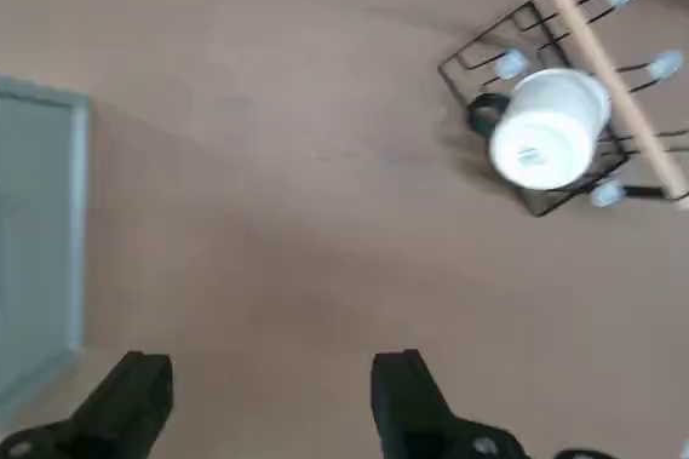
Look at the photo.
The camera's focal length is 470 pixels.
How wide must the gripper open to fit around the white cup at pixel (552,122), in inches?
About 3.4 inches
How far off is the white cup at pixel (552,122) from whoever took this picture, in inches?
About 16.3 inches
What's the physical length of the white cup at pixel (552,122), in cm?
About 12.4 centimetres
